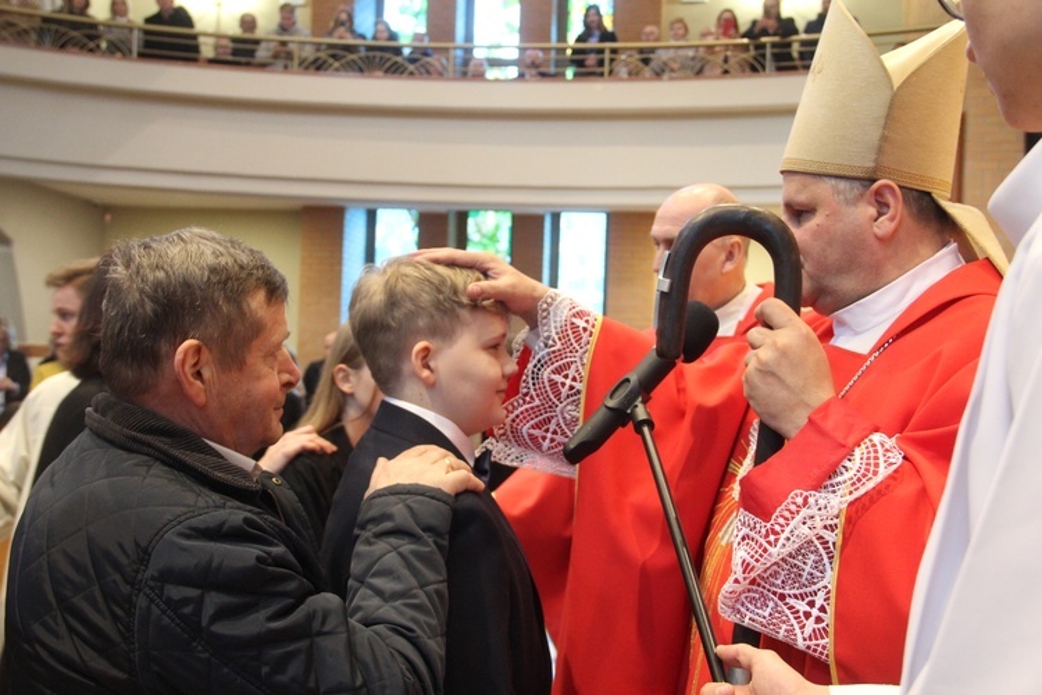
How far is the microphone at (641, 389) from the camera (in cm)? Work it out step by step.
Edge pixels: (712, 310), (571, 464)
Real size parallel to the image plane ≈ 32.7 cm
Size in pixels = √((712 - 571)² + (464 - 310)²) = 209 px
Focal length ≈ 1070 px
Depth = focal length × real size / size in pixels = 1070 × 32.7 / 209 = 167.4 cm
